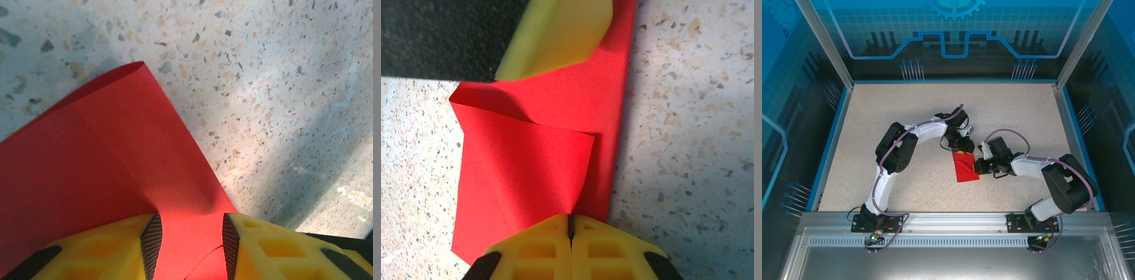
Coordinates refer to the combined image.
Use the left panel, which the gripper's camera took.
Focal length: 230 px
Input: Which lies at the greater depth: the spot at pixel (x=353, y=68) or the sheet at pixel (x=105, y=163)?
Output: That's the spot at pixel (x=353, y=68).
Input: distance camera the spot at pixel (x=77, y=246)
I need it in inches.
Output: Approximately 2.5 inches.
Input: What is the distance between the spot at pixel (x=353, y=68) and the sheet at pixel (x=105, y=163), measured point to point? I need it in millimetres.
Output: About 151 millimetres apart.
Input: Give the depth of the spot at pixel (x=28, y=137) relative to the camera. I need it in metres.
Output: 0.057 metres.
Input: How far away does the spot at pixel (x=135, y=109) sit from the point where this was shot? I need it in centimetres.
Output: Around 6.7 centimetres.
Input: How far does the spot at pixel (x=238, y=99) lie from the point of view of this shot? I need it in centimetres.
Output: About 9.4 centimetres from the camera.
